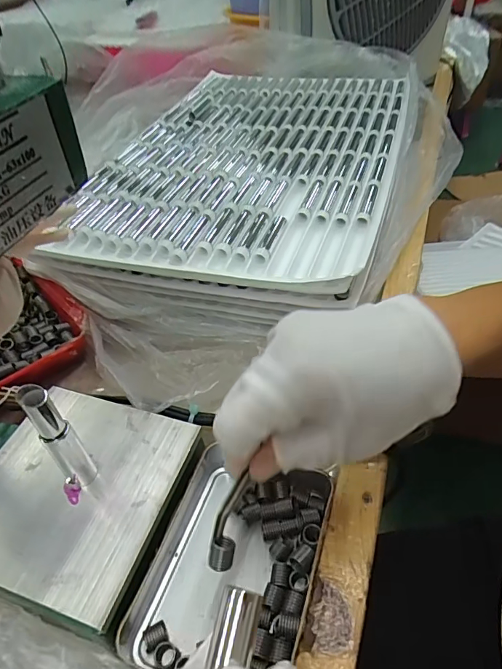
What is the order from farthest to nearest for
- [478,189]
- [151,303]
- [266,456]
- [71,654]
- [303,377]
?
[478,189], [151,303], [71,654], [266,456], [303,377]

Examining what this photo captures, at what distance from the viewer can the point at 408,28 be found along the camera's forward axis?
0.758 metres

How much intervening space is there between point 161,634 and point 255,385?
0.157 metres

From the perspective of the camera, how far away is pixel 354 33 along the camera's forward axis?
2.197 ft

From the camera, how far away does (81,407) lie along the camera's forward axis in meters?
0.313

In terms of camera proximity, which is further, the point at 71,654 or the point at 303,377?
the point at 71,654

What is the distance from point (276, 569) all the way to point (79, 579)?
0.361 ft

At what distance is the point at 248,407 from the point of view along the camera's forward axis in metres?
0.198

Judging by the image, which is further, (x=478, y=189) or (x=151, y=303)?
(x=478, y=189)

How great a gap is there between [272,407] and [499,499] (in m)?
0.952

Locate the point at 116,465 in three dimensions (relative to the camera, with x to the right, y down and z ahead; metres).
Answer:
(-0.084, 0.082, 0.279)

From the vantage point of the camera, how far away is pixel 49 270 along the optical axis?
43.2cm

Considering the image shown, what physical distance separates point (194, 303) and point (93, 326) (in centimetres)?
9.3

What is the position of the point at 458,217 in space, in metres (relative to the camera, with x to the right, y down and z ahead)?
(0.482, -0.273, 1.036)

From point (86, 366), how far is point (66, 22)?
1026mm

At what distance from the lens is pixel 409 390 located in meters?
0.204

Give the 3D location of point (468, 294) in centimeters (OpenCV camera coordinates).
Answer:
(13.5, -2.5, 27.6)

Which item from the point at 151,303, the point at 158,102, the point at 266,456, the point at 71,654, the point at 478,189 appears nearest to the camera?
the point at 266,456

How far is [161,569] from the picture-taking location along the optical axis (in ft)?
0.904

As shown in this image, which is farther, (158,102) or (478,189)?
(478,189)

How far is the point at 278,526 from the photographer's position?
0.930ft

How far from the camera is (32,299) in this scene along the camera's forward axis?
444mm

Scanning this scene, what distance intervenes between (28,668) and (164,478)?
116 mm
